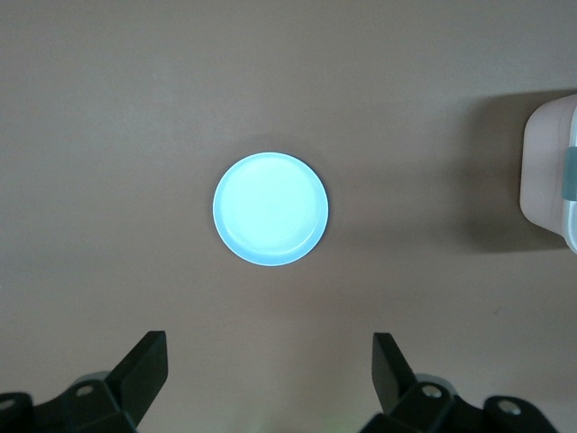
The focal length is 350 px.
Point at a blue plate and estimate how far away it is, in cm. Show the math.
Pixel: (271, 210)
Opposite edges: (230, 168), (311, 250)
Apparent size = √((311 - 230)² + (250 - 168)²) = 115 px
Physical size ≈ 18.7 cm
Depth = focal length · physical size / apparent size = 350 · 18.7 / 115 = 56.9 cm
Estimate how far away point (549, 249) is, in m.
0.591
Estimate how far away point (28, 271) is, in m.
0.609
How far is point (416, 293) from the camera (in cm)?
61.1
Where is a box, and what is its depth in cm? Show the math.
Pixel: (550, 176)
Opposite edges: (548, 102), (548, 230)
Apparent size = 230 - 102 = 128 px
Physical size ≈ 18.7 cm
Depth = focal length · physical size / apparent size = 350 · 18.7 / 128 = 51.1 cm
